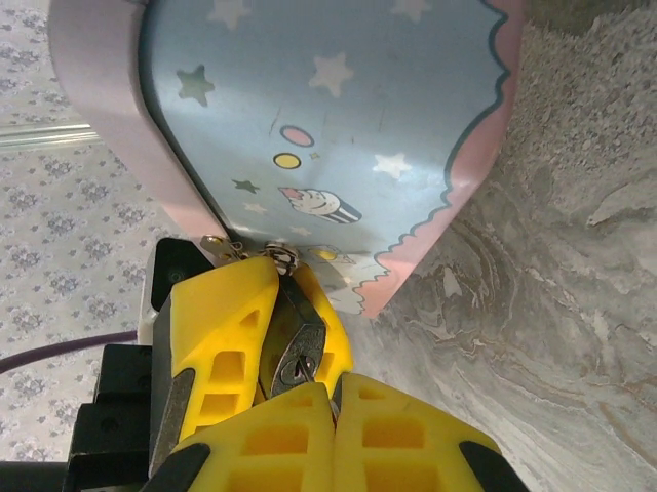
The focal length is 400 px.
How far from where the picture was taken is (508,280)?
0.567 ft

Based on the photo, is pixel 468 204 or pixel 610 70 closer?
pixel 610 70

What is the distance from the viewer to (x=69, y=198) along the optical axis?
0.78m

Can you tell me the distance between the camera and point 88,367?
0.72 m

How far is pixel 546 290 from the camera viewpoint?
0.489 feet

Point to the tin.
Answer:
(339, 123)

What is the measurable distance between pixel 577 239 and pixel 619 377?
4.4cm

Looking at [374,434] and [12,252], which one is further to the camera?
[12,252]

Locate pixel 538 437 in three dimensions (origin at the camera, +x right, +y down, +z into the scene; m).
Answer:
(0.088, 0.080, 0.167)

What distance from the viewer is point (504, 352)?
18.4 cm

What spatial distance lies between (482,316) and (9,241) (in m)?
0.88

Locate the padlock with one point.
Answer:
(298, 333)

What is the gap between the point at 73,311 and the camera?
0.74 meters

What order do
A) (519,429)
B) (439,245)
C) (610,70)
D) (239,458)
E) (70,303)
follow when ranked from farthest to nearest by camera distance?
1. (70,303)
2. (439,245)
3. (519,429)
4. (610,70)
5. (239,458)

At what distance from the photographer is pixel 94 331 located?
73.7cm

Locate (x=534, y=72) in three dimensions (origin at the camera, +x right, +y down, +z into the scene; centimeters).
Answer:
(7.1, -6.1, 13.8)

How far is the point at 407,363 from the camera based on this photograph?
33.6cm

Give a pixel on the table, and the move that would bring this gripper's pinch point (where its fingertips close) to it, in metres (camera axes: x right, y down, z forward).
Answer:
(554,308), offset (0.081, -0.013, 0.053)

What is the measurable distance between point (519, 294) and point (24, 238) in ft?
2.91

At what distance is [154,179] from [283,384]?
0.07m
